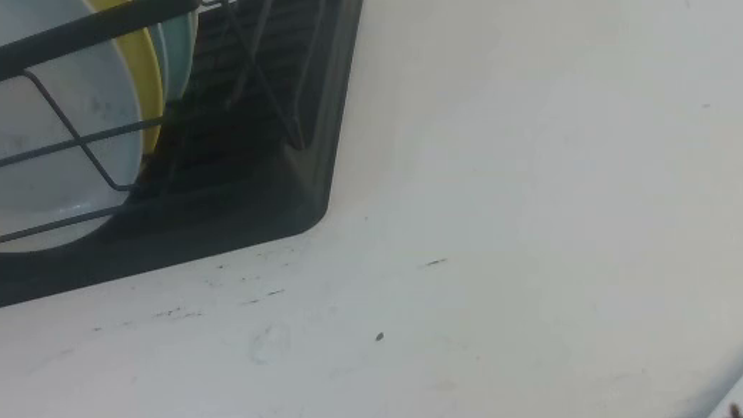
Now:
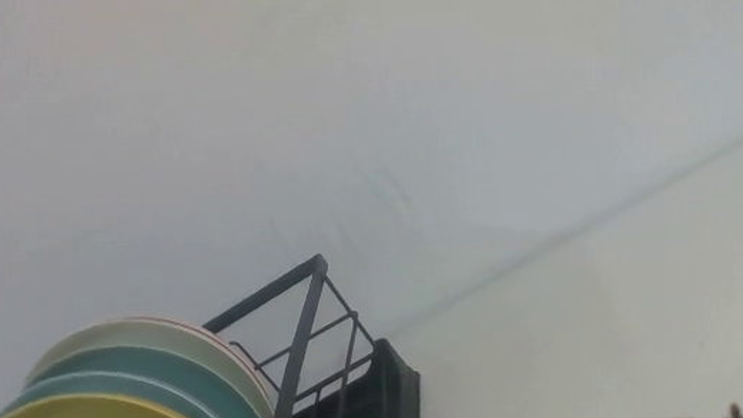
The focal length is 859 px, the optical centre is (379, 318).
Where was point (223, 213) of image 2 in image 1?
out of view
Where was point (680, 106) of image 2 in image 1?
out of view
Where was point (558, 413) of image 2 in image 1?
[510, 52]
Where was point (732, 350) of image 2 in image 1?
[718, 15]
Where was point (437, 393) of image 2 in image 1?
[379, 14]
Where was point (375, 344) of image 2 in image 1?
out of view
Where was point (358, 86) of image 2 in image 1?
out of view
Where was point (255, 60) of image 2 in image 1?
out of view
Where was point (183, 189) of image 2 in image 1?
out of view
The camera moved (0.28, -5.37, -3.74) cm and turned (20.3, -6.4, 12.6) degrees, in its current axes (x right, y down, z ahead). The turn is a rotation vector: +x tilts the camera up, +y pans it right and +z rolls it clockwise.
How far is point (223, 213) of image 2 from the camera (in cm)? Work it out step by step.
In image 1: out of view, so can't triangulate
Depth by eye: about 77.0 cm
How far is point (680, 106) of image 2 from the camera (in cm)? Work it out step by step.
In image 1: out of view, so can't triangulate
Depth by eye: about 72.6 cm
